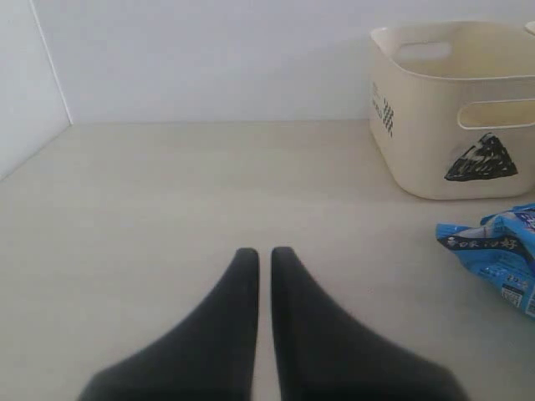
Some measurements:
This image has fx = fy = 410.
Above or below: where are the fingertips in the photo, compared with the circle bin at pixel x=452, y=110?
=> below
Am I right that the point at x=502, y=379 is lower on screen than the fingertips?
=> yes
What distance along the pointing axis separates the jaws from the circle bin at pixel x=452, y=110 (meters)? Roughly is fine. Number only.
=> 0.28
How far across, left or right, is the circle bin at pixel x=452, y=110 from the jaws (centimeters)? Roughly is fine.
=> 17 to the right
